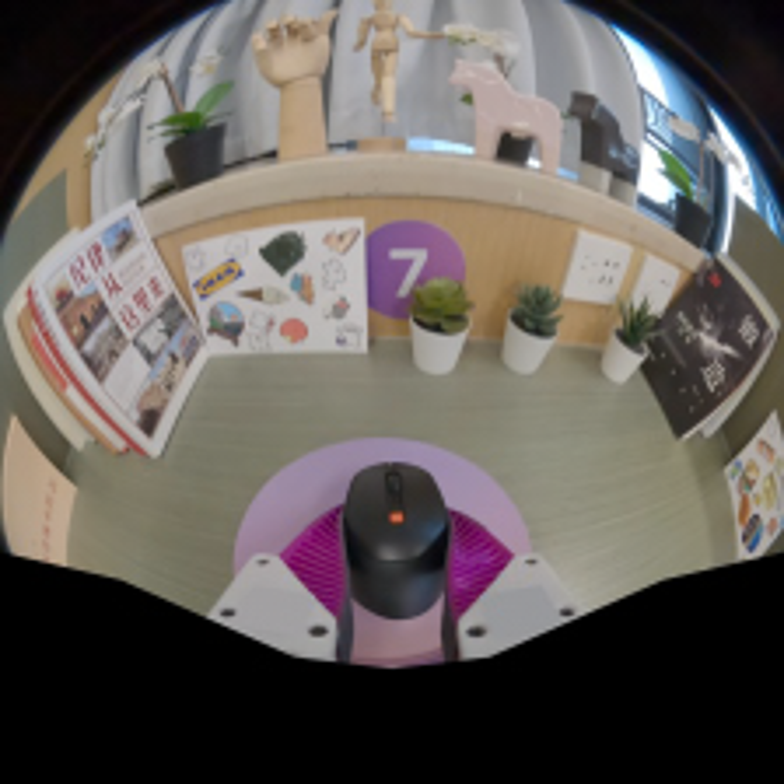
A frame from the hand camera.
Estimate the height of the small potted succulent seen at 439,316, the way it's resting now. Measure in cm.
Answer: 9 cm
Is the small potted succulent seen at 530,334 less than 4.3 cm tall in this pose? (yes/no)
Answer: no
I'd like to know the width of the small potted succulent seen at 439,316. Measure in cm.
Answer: 6 cm
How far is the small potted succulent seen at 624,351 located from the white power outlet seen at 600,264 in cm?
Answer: 11 cm
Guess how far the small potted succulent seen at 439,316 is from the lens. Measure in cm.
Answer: 29 cm
